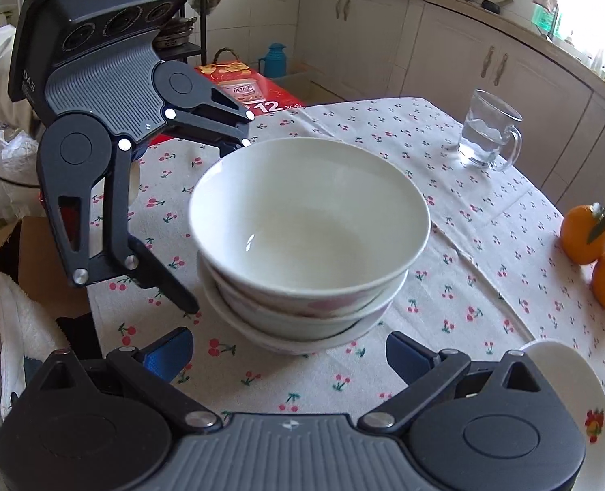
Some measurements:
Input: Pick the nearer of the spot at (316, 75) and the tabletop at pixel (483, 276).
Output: the tabletop at pixel (483, 276)
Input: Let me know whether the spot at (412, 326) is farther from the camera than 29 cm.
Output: no
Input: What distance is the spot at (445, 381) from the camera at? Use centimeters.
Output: About 7.0 cm.
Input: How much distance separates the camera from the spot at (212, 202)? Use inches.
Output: 5.8 in.
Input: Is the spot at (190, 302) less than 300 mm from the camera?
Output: yes
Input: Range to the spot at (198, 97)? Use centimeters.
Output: 17.6 cm, roughly.
